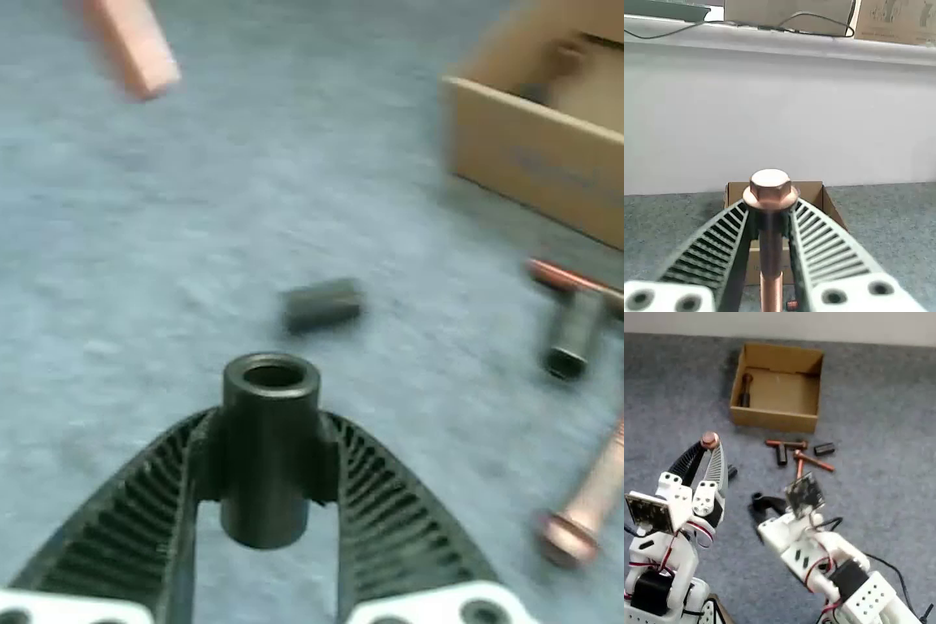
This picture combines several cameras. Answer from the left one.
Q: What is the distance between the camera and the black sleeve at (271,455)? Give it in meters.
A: It's 0.107 m away.
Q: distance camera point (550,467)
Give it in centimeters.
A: Point (550,467) sits about 20.6 cm away.
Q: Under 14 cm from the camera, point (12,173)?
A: No
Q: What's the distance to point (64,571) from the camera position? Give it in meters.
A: Depth: 0.077 m.
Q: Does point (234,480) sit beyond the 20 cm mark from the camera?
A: No
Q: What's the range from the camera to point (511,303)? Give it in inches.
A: Point (511,303) sits about 9.8 in away.
